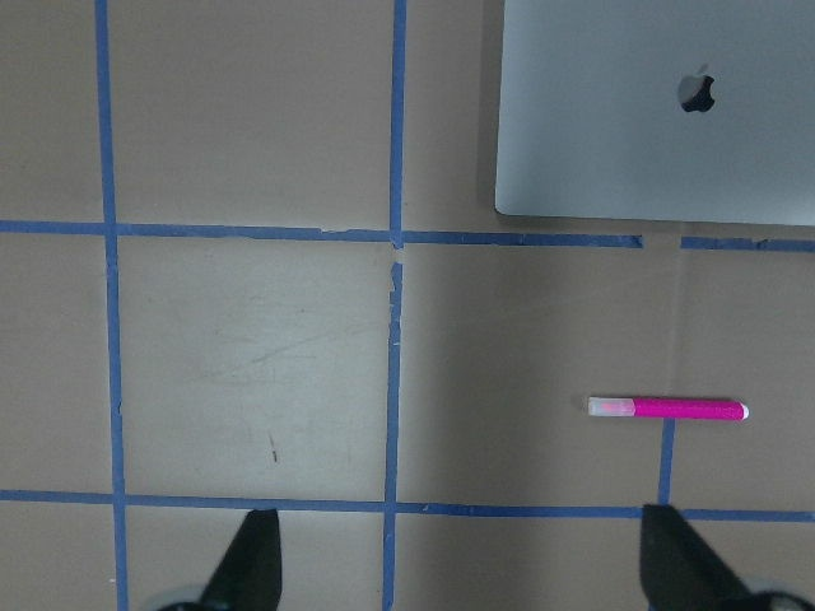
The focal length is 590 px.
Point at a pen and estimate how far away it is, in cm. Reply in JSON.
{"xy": [665, 410], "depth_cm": 50.4}
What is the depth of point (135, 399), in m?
0.517
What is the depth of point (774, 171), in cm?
47.9
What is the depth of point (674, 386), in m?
0.512
